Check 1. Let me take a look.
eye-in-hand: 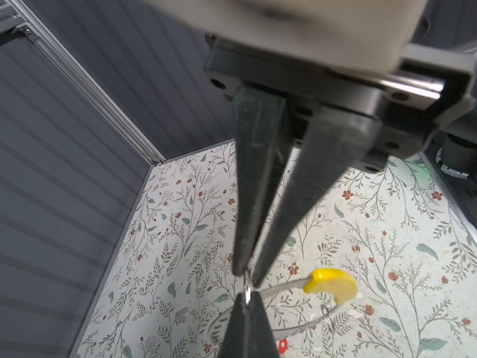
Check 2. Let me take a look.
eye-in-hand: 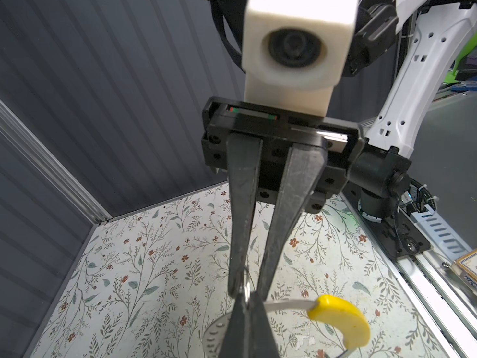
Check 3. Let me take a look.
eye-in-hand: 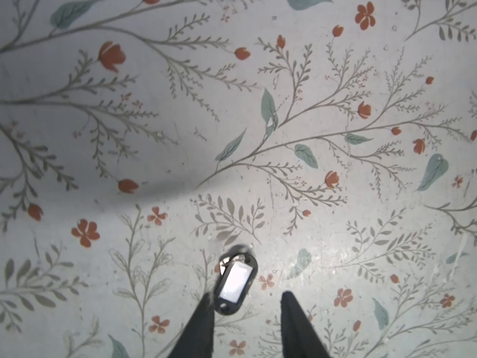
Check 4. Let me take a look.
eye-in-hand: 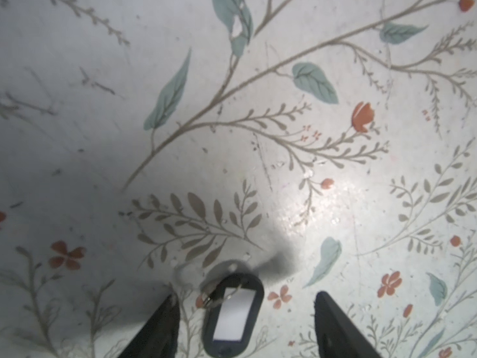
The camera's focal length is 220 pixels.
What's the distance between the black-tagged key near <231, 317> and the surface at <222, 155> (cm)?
7.0 centimeters
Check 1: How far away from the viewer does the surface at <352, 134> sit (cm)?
7.4 centimeters
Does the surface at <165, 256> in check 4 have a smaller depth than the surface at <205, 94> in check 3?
yep
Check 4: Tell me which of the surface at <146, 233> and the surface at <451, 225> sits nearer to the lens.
the surface at <146, 233>
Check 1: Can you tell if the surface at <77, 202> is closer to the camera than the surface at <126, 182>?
yep
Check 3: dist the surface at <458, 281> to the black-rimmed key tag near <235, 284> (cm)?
20.4 centimeters
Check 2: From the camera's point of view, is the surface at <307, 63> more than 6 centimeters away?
yep
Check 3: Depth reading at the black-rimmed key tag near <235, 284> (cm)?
15.8 centimeters
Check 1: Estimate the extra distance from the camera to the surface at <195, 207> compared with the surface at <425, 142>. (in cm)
46.9 centimeters
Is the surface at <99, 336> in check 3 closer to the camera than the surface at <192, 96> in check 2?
yep
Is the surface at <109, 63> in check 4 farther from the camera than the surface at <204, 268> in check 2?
nope
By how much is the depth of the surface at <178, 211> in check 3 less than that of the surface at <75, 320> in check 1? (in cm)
35.2 centimeters
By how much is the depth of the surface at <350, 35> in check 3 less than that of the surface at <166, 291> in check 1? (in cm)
29.4 centimeters
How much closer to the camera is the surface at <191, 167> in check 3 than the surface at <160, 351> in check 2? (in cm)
23.0 centimeters
